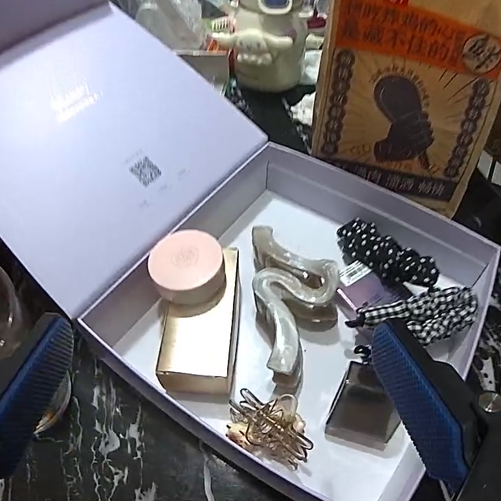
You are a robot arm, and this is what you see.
(1) If the camera pans left, will the black polka-dot scrunchie seen at (388, 257) drift toward the middle of the frame?
Solution: No.
(2) From the camera's view, which side of the round pink jar faces away from the black polka-dot scrunchie seen at (388, 257), left or right, so a sideways reach there won't hit the black polka-dot scrunchie seen at (388, 257)?
Solution: Left.
(3) A robot must reject the incorrect claim about distance to the camera. Which does it reject: the cream character-shaped kettle is nearer or the round pink jar is nearer?
Solution: The cream character-shaped kettle is nearer.
(4) Suppose a depth-based mist overlay is applied to the picture. Which of the cream character-shaped kettle or the black polka-dot scrunchie seen at (388, 257) would be hidden more by the mist?
Solution: The cream character-shaped kettle.
(5) If the robot turned its wrist camera as little as possible so that the tall brown paper bag seen at (414, 79) just slipped out of view, would it turn right or left?
Solution: Left.
(6) Tracing a straight line with your finger from the round pink jar toward the black-and-white gingham scrunchie seen at (434, 309), do you move left or right?
Solution: Right.
